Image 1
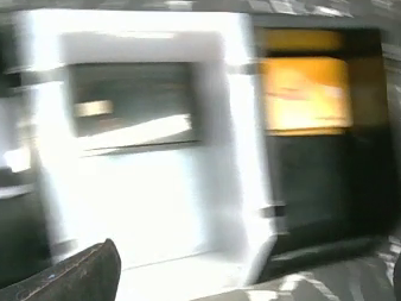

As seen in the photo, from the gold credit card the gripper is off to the left.
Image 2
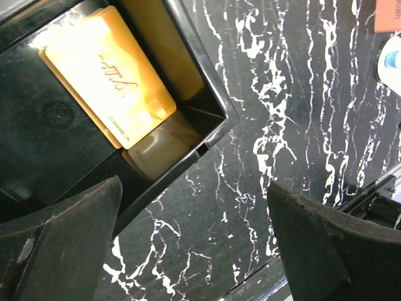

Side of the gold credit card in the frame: left.
